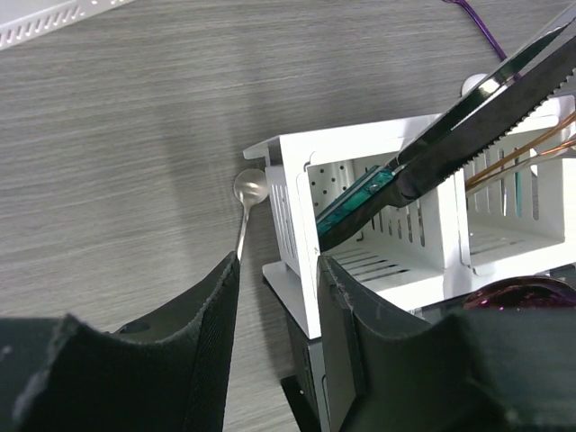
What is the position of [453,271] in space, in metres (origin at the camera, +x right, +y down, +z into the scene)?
(0.095, 0.031, 0.203)

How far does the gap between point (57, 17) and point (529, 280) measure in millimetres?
324

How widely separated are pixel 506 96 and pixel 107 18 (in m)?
0.27

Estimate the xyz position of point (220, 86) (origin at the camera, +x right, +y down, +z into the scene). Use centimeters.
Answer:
(-5.4, -10.5, 28.2)

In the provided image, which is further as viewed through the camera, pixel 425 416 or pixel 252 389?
pixel 252 389

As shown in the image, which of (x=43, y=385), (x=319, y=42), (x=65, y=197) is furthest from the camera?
(x=319, y=42)

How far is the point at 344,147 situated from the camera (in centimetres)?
17.7

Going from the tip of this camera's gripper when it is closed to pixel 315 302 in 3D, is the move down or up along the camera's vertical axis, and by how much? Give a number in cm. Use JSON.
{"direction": "down", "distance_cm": 2.6}

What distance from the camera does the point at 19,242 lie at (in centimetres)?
25.7

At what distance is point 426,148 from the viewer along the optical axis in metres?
0.18

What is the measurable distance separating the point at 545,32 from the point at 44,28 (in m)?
0.29

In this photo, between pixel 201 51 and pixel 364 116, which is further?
pixel 364 116

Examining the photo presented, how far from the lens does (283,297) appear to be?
247mm

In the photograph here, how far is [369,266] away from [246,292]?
11.9 centimetres

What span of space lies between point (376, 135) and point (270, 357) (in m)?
0.23

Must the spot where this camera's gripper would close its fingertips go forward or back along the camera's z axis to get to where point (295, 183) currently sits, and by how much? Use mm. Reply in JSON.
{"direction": "forward", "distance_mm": 23}

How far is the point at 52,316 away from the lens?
0.878 feet

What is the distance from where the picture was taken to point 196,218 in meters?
0.29

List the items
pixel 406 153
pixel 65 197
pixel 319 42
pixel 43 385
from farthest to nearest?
pixel 319 42, pixel 65 197, pixel 406 153, pixel 43 385

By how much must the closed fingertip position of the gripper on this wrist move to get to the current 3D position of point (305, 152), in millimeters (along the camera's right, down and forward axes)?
(11, -50, 23)

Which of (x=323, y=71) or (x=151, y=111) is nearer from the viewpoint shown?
(x=151, y=111)

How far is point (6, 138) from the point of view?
9.75 inches

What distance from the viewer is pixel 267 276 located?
0.30m

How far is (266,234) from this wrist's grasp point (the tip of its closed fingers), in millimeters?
157

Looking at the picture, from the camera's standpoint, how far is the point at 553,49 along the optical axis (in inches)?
5.53

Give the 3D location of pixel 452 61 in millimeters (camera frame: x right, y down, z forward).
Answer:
(156, -149, 333)

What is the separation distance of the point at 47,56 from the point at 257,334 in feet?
0.88
